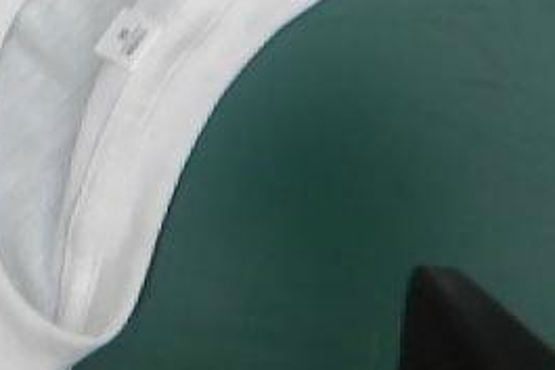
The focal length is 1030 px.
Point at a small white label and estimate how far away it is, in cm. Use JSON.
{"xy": [135, 30], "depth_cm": 29.1}
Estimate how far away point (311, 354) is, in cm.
29.0
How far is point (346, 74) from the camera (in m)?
0.29
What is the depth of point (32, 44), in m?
0.29
